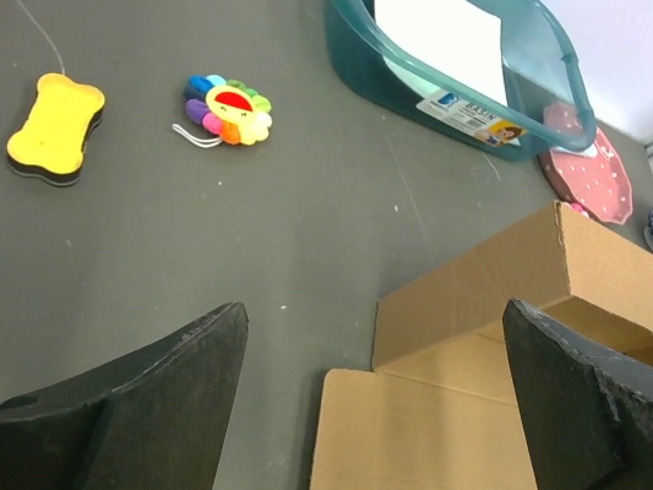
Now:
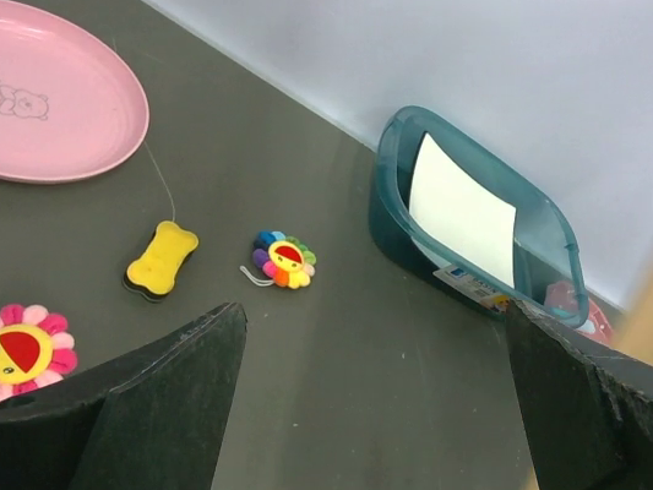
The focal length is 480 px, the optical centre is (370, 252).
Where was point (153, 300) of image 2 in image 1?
[59, 184]
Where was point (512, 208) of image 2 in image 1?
[496, 20]
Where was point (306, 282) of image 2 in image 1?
[264, 135]
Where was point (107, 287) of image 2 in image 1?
out of view
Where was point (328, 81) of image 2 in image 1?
out of view
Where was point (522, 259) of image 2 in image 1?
[513, 82]
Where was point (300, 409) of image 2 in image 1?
[286, 288]
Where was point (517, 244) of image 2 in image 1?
[506, 65]
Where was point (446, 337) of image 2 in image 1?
[441, 181]
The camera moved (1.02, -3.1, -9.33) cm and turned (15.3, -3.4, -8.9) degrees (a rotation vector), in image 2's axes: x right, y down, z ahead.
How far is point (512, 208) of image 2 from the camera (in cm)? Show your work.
Match in image 1: (496, 20)
Lens distortion: small
Corrected for the turn = (496, 20) rotated by (-15.3, 3.4, 8.9) degrees = (538, 182)
Parallax in x = 538 − 512 = 26 px
Pixels from centre = 538 − 370 = 168 px
Depth = (focal length × move right − pixels from centre × move ahead) / parallax = (480 × 1.02 − 168 × (-9.33)) / 26 = (489.6 − (-1567.44)) / 26 = 2057.04 / 26 = 79.1 cm
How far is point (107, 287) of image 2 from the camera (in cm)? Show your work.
Match in image 1: out of view, so can't triangulate
Depth by eye ≈ 39.2 cm
